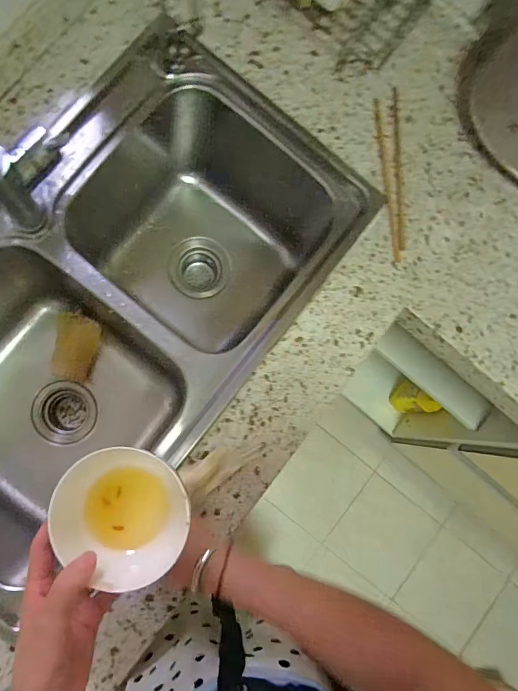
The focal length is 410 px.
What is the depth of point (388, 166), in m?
0.565
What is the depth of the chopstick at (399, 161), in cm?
56.8
